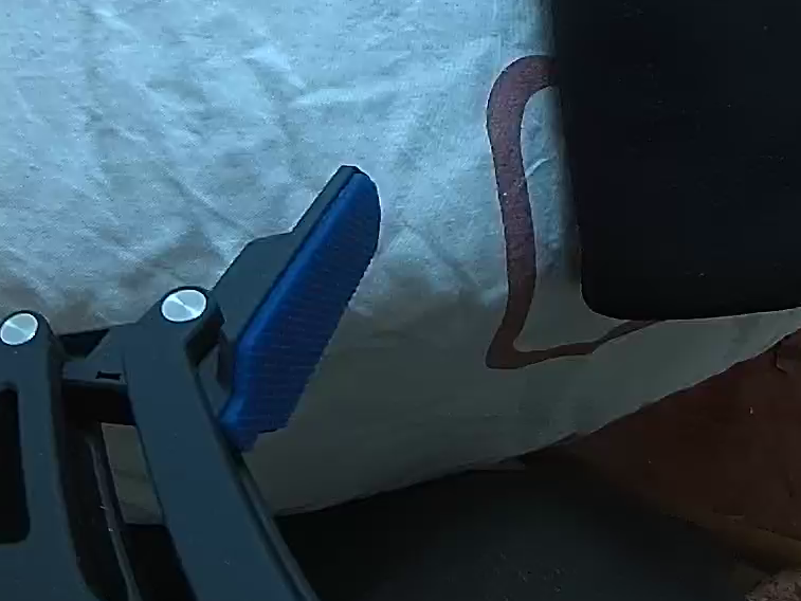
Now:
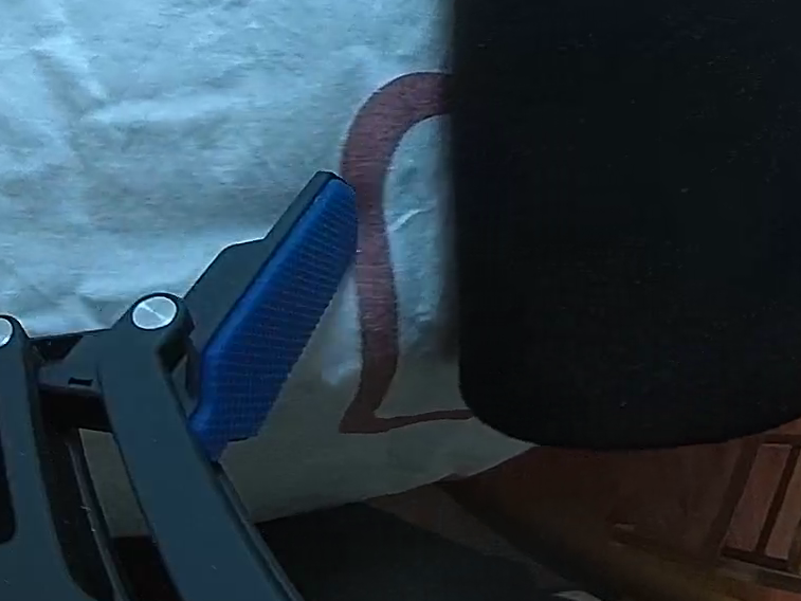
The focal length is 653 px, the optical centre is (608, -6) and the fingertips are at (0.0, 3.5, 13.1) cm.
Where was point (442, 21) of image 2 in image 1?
[544, 16]
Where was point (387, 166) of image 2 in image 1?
[520, 125]
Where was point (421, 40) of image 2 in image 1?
[530, 31]
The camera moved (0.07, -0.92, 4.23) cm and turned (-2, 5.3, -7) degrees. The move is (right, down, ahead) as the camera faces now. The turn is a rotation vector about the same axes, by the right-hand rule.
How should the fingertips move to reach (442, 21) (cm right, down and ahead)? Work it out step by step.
Match in image 1: (544, 16)
Lens distortion: small
With the camera's turn undone = (544, 16) rotated by (2, -5.3, 7) degrees = (482, -18)
Disparity in x = 482 − 442 = 40 px
Pixels from centre = 482 − 608 = -126 px
Depth = (focal length × move right − pixels from centre × move ahead) / disparity = (653 × 0.07 − (-126) × 4.23) / 40 = (45.71 − (-532.98)) / 40 = 578.69 / 40 = 14.5 cm
Right of the camera = (x − centre x) × depth / focal length = (442 − 608) × 14.5 / 653 = -3.7 cm
Down from the camera = (y − centre y) × depth / focal length = (21 − (-6)) × 14.5 / 653 = 0.6 cm
From the fingertips = (right, down, depth) − fingertips = (-3.7, 0.6, 14.5) − (0.0, 3.5, 13.1) = (-3.7, -2.9, 1.4) cm
Between the fingers? no
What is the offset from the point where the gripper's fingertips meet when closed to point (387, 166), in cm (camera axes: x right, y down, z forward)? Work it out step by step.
Match in image 1: (520, 125)
Lens distortion: too large to triangulate
Depth ≈ 11.7 cm
Right of the camera ≈ -4.2 cm
Down from the camera ≈ 3.3 cm
From the fingertips = (right, down, depth) − fingertips = (-4.2, 3.3, 11.7) − (0.0, 3.5, 13.1) = (-4.2, -0.2, -1.4) cm
Between the fingers? maybe
